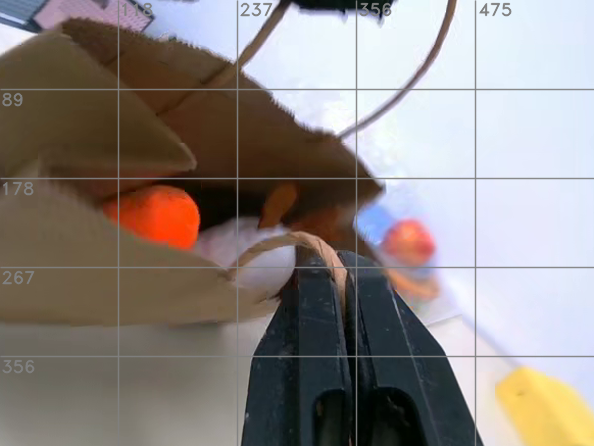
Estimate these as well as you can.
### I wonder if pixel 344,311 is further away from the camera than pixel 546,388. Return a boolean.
False

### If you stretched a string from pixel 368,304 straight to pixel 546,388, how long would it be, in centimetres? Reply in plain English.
The vector from pixel 368,304 to pixel 546,388 has a length of 53.2cm.

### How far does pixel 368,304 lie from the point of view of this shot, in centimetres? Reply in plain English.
The image puts pixel 368,304 at a depth of 7.0cm.

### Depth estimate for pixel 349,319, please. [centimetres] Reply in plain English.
Pixel 349,319 lies at roughly 7.0cm from the camera.

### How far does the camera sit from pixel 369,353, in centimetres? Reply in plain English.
The distance between the lens and pixel 369,353 is 6.2cm.

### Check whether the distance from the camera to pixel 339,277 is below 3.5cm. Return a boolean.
False

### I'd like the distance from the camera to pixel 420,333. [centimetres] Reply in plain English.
From the lens, pixel 420,333 is about 6.7cm away.

